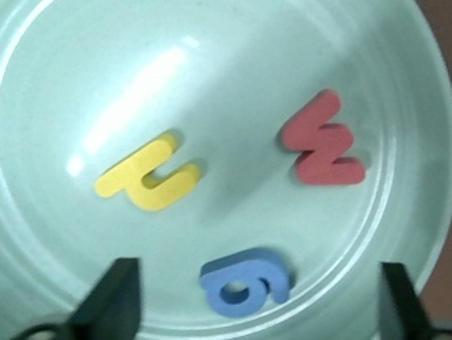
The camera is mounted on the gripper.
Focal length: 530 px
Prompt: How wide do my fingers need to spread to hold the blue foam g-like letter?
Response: Close to 2.5 centimeters.

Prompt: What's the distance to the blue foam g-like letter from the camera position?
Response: 20.4 centimeters or so.

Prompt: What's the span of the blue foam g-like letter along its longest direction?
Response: About 3.5 centimeters, I think.

